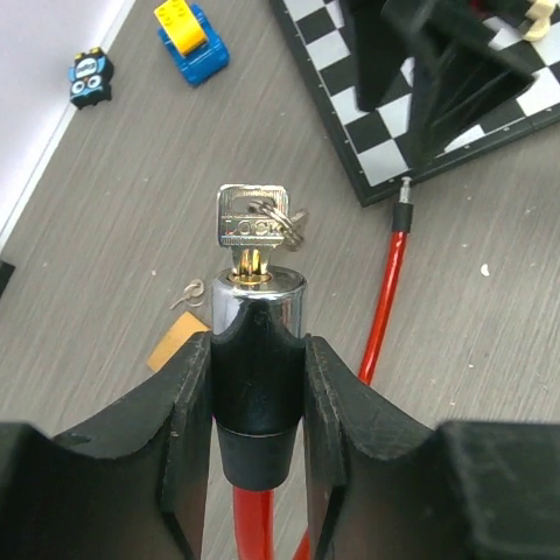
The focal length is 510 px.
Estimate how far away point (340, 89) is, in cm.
49.7
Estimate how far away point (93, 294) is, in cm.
55.1
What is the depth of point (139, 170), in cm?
57.4
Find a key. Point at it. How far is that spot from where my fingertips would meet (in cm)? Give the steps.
Where the fingertips would meet: pixel (252, 343), depth ≈ 14.9 cm
Key: pixel (251, 233), depth ≈ 12.9 cm
Ahead = object depth − fingertip depth = 12.9 − 14.9 = -2.0 cm
Right of the fingertips ≈ 0.0 cm
Down from the fingertips ≈ -3.0 cm
Straight-line distance = √(ahead² + right² + down²) = √((-2.0)² + 0.0² + (-3.0)²) = 3.6 cm
